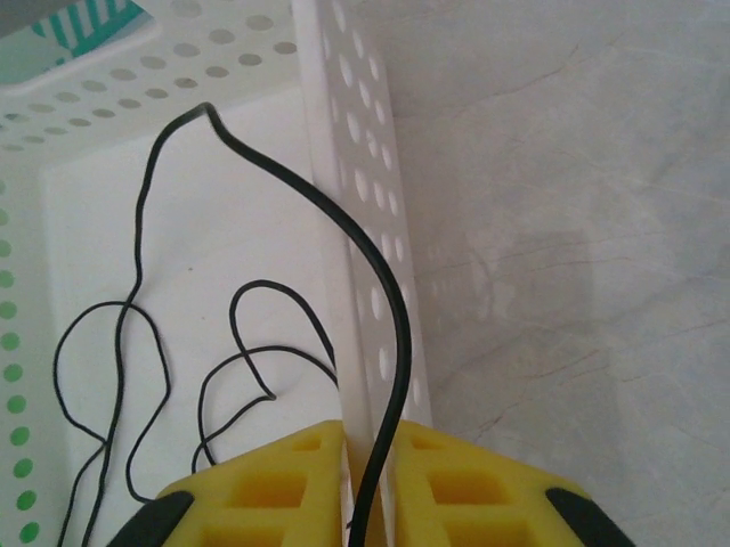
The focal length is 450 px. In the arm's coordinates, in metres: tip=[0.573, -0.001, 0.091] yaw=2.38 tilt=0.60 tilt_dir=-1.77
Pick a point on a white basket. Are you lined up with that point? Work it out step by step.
White basket: at (354, 171)
Going straight down, the gripper lands at: (366, 443)
Error right in the image ≈ -0.003 m
Error up in the image ≈ 0.058 m
Image right, in the arm's axes = (cos(yaw), sin(yaw)) = (cos(2.38), sin(2.38)) = (-0.724, 0.690)
Image up, in the arm's axes = (-sin(yaw), cos(yaw)) = (-0.690, -0.724)
Move = error right × image right + error up × image up = -0.003 × (-0.724, 0.690) + 0.058 × (-0.690, -0.724) = (-0.038, -0.044) m
New position = tip + move = (0.573, -0.001) + (-0.038, -0.044) = (0.535, -0.045) m
Length of the move = √((-0.038)² + (-0.044)²) = 0.058 m
Lined up (within 0.02 m)? 0.058 ≥ 0.02, so no
